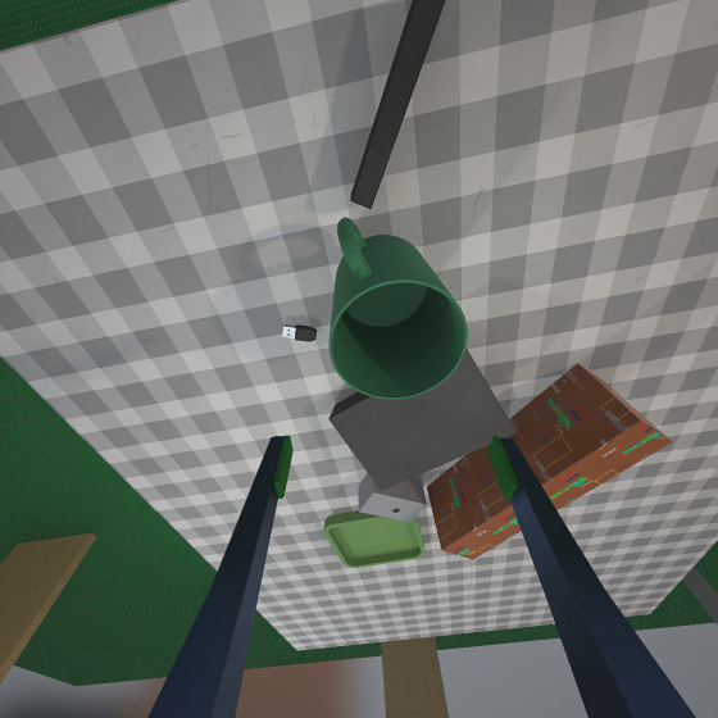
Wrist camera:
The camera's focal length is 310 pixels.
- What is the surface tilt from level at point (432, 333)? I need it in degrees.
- 90°
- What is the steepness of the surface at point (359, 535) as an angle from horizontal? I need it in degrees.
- 0°
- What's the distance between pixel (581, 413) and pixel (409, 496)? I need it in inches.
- 8.9 in
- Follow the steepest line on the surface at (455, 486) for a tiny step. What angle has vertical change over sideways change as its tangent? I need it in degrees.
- 90°
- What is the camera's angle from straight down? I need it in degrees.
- 34°
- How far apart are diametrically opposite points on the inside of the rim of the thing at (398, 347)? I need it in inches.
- 3.2 in
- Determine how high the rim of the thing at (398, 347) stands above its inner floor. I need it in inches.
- 4.0 in
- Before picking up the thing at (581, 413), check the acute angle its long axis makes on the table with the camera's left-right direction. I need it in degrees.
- 57°
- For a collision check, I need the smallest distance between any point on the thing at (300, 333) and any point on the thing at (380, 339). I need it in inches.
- 1.4 in
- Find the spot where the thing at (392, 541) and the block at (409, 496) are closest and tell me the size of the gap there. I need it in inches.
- 0.6 in
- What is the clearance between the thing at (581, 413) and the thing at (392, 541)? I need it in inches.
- 1.9 in
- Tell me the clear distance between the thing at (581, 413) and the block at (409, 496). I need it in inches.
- 0.6 in
